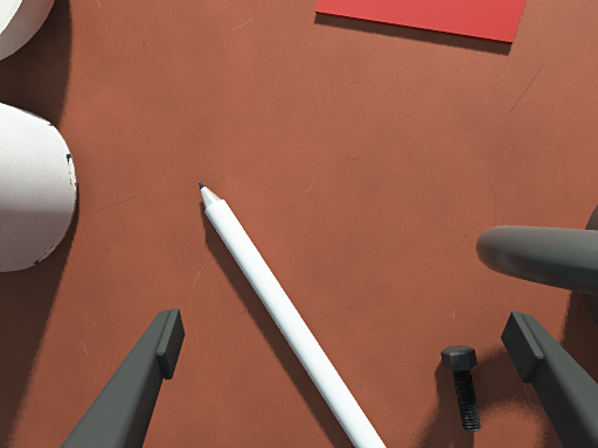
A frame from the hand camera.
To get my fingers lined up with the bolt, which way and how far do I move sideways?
Right: 4.2 centimeters
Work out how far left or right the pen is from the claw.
Left: 1.5 centimeters
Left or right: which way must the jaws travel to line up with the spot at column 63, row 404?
Left
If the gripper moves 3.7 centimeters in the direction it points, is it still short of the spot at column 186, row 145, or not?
Yes
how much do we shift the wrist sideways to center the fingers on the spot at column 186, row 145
Left: 5.9 centimeters
